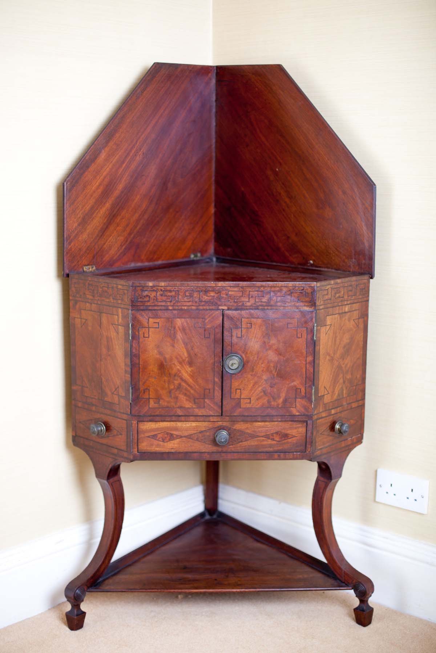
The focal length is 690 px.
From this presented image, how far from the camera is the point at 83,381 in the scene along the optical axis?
1783mm

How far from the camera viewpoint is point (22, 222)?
5.74ft

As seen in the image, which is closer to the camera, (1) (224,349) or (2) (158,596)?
(1) (224,349)

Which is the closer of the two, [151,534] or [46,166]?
[46,166]

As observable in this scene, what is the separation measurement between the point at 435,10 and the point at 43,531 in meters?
1.70

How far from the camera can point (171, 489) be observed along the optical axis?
2266 millimetres

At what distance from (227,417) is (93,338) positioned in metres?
0.39

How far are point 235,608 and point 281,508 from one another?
377 millimetres

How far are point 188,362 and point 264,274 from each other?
1.14 feet

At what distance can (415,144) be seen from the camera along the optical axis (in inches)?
70.4

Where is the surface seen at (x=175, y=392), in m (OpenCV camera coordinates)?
(-0.10, 0.16, 1.67)

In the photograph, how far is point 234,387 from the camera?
167 cm

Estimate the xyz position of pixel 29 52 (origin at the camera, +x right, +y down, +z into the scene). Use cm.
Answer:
(-46, -67, 171)

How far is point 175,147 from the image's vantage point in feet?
6.52

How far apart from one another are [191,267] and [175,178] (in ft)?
0.86

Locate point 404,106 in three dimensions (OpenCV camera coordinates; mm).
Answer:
(482, -568, 1788)

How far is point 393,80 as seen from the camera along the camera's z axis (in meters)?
1.80

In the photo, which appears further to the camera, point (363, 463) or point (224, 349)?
point (363, 463)

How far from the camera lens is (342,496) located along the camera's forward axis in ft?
6.77

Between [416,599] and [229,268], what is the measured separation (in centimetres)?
105

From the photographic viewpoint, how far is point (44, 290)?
1828 mm
